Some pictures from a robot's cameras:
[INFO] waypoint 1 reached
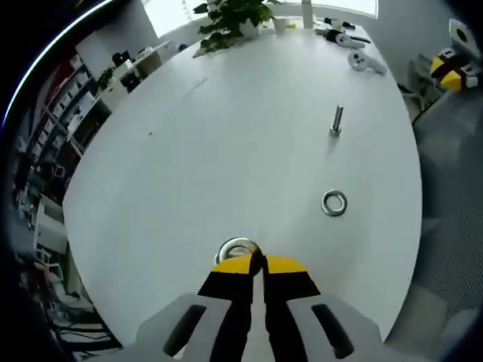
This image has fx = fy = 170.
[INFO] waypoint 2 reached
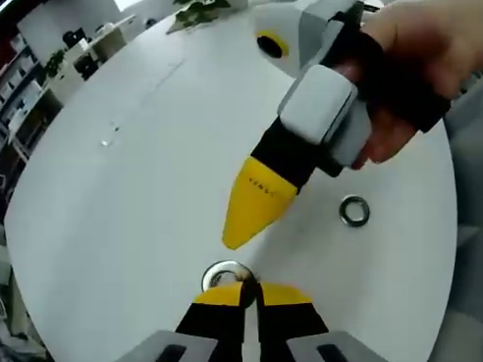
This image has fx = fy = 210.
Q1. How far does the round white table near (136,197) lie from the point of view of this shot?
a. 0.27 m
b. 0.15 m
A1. a

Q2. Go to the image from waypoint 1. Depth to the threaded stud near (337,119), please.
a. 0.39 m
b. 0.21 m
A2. b

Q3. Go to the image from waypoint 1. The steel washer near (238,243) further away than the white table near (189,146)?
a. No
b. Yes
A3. a

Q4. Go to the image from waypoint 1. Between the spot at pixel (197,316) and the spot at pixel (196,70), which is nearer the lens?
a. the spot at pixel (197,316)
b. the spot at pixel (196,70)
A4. a

